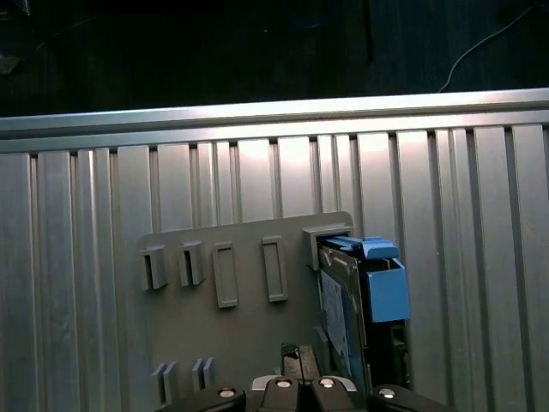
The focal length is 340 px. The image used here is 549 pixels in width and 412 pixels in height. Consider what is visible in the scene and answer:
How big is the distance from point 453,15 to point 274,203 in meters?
1.248

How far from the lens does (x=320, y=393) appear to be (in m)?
0.117

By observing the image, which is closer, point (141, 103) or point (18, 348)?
point (18, 348)

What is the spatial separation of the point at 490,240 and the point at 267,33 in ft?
3.548

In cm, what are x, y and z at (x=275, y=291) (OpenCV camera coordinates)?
(0.1, 7.6, 31.6)

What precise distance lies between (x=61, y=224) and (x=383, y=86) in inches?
43.44

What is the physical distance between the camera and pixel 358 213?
13.21 inches

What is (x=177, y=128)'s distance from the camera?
1.106ft

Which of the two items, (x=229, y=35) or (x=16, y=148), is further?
(x=229, y=35)

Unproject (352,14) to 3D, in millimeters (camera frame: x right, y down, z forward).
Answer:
(270, -682, 1172)

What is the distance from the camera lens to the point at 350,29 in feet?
3.837

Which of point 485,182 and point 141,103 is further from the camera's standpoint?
point 141,103

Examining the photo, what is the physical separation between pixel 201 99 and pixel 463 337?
106.2 cm

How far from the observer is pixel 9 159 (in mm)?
329

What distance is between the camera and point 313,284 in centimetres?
32.4

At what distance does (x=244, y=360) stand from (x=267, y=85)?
3.319 feet

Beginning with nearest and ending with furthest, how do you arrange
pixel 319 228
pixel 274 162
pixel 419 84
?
pixel 319 228 < pixel 274 162 < pixel 419 84

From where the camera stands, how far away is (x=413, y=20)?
117.3cm

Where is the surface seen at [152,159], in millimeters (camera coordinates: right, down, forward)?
(-121, -50, 335)

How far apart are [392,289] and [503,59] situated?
136.1cm

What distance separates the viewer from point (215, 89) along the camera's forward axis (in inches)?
45.65

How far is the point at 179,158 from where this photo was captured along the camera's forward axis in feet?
1.094

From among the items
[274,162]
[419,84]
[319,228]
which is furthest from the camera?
[419,84]
